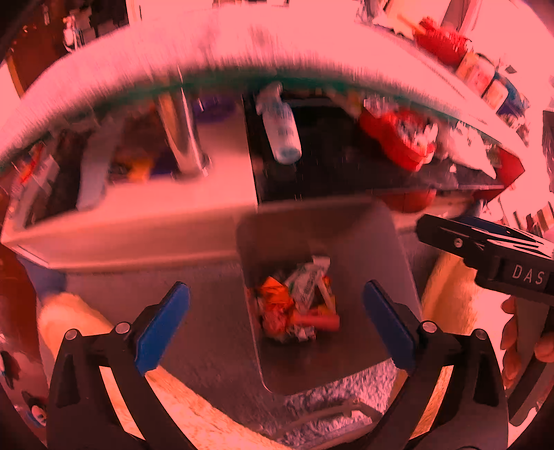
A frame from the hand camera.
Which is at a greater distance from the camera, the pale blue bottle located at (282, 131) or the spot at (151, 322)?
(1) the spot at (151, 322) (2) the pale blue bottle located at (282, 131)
2
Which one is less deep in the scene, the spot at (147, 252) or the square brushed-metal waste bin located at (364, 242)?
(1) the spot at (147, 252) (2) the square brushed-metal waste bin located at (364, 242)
2
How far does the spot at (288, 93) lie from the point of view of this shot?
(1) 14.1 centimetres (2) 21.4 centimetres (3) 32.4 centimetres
3
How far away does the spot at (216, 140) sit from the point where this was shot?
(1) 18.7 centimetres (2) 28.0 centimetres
2
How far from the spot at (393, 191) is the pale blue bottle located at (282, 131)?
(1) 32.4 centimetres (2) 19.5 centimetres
2
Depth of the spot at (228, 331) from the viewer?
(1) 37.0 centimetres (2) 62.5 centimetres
1
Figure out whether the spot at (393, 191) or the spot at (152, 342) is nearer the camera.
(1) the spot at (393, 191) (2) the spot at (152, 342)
2
